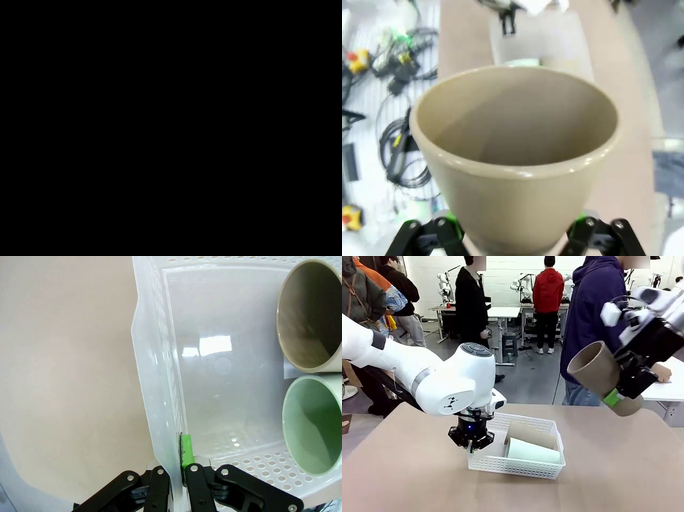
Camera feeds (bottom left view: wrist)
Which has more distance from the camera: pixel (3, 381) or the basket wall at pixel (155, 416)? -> Looks like pixel (3, 381).
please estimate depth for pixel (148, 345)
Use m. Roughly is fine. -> It's about 0.09 m away.
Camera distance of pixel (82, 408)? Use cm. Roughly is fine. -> Somewhere near 25 cm.
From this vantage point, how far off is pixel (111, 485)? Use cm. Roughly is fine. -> 9 cm or so.
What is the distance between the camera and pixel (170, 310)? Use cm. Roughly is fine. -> Roughly 19 cm.
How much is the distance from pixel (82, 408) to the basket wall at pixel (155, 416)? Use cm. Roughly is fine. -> Best guess: 18 cm.
